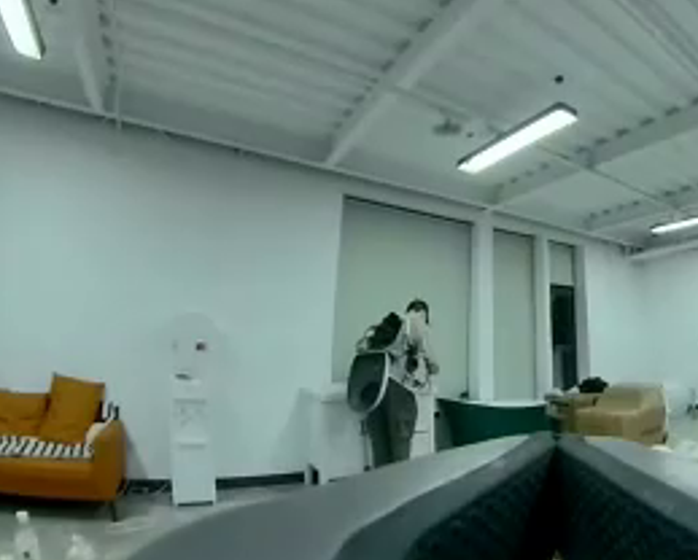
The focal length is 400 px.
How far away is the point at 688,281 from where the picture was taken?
428.9 centimetres

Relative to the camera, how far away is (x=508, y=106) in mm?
2595

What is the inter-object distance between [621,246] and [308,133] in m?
4.63

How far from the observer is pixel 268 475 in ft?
10.98

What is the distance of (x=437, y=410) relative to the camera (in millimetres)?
3814

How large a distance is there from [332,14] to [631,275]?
5.38 m

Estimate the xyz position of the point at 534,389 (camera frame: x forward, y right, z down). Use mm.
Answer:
(4458, 2089, 1360)

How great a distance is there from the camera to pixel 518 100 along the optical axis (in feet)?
8.16

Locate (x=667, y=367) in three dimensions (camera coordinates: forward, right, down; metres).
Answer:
(4.513, 4.298, 1.404)

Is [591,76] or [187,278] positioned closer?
[591,76]

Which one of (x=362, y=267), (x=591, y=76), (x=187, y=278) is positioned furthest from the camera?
(x=362, y=267)

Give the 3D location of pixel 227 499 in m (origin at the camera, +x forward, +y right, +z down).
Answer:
(3.011, -0.954, 1.534)

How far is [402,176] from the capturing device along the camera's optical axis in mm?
3866

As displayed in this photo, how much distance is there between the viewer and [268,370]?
11.345 ft

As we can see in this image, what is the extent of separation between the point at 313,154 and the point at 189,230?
115.1 cm

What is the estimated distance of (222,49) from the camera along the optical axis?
8.342 ft

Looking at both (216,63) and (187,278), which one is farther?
(187,278)

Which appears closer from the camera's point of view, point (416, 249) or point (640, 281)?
point (416, 249)

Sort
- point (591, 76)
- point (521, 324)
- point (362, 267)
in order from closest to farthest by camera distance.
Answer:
point (591, 76), point (362, 267), point (521, 324)

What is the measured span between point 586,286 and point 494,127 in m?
3.14

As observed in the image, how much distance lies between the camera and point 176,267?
3.33 meters

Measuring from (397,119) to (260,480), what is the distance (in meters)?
2.98

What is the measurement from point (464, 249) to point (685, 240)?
3.10 metres
